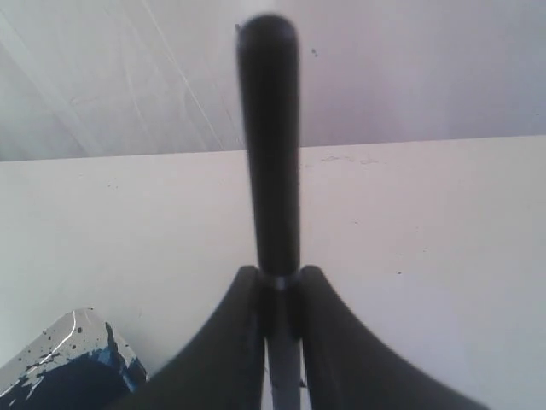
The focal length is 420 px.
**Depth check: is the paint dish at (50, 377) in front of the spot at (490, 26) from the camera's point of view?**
yes

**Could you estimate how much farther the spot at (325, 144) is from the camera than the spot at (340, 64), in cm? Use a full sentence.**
Behind the spot at (340, 64), at a greater camera distance, sits the spot at (325, 144), by 10.3 cm.

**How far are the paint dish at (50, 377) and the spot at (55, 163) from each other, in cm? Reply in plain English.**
Straight-line distance, the paint dish at (50, 377) to the spot at (55, 163): 51.9 cm.

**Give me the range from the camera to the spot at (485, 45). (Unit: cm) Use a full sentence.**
The distance from the camera to the spot at (485, 45) is 48.6 cm.

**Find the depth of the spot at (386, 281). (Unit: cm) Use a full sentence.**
Seen from the camera, the spot at (386, 281) lies at a depth of 37.0 cm.

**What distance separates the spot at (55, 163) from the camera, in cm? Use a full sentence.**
The distance between the lens and the spot at (55, 163) is 82.1 cm.

